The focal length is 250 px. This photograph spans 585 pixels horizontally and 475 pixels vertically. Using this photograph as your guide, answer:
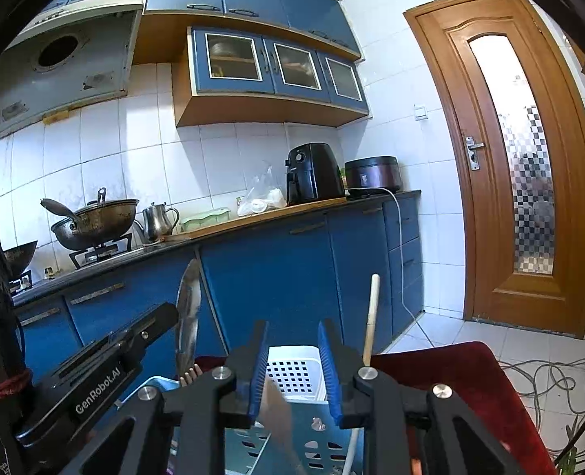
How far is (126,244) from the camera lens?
0.722 m

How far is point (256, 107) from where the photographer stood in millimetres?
1076

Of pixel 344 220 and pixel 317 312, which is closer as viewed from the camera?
pixel 317 312

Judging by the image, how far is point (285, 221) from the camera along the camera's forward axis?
773mm

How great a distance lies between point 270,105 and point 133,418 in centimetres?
124.8

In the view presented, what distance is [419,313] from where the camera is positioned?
138.6cm

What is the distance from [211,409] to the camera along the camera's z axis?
56 mm

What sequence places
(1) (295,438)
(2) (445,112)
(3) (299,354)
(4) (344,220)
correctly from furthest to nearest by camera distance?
(2) (445,112) → (4) (344,220) → (3) (299,354) → (1) (295,438)

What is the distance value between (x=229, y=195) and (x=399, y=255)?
0.907m

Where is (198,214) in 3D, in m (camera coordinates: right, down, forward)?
(-0.419, -0.110, 1.060)

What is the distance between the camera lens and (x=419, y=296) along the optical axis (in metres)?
1.362

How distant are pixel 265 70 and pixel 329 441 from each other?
1.238 m

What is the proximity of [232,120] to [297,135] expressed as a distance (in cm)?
43.6

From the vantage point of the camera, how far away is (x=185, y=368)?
0.545ft

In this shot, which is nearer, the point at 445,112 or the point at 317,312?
the point at 317,312

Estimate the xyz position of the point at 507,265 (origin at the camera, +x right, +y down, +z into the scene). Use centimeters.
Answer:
(113.7, 10.9, 95.2)

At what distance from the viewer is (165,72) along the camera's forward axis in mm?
961

